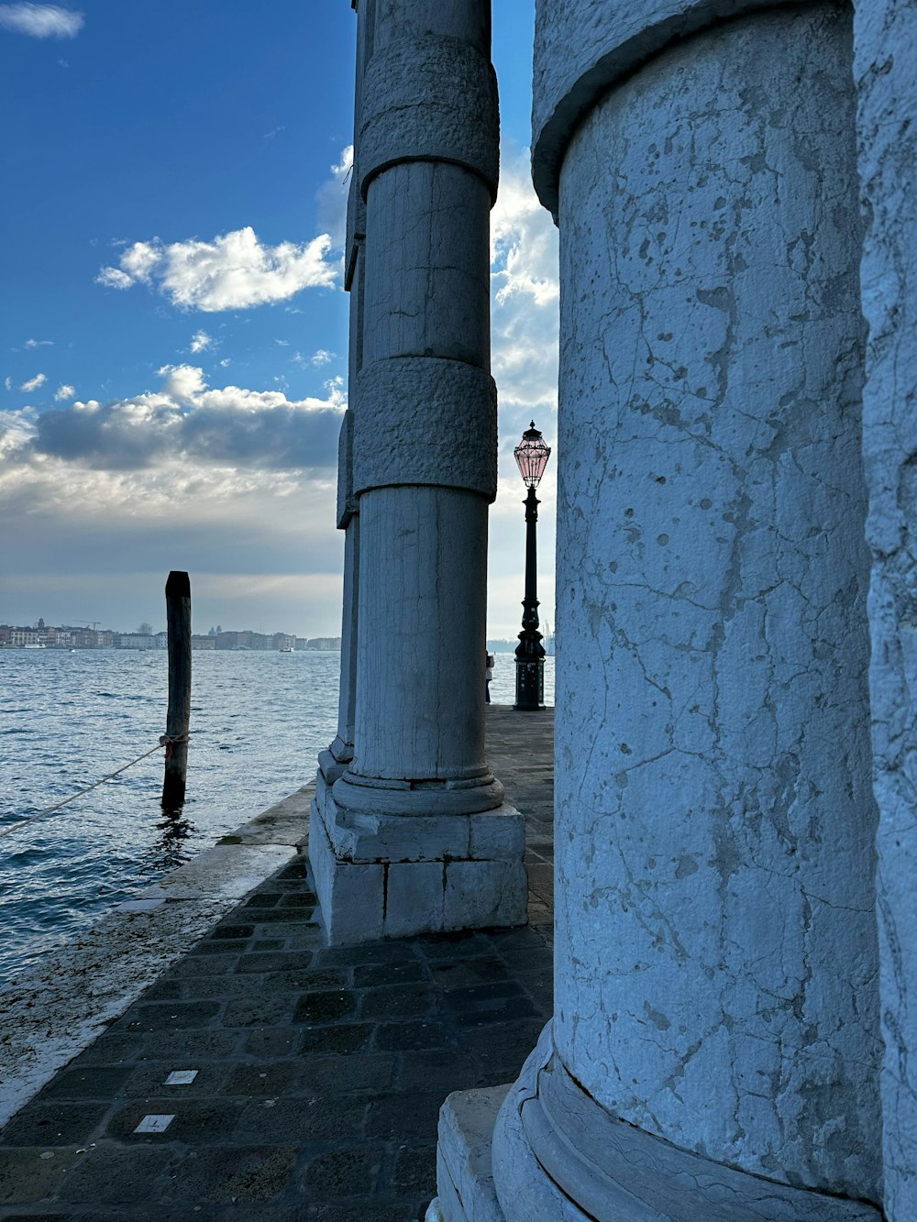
width of the carved ring on column at (429, 109) ... 0.63 meters
the paving stone at (183, 1123) long side ... 0.41 meters
distant one of the carved ring on column at (429, 109), the paving stone at (183, 1123) ... the carved ring on column
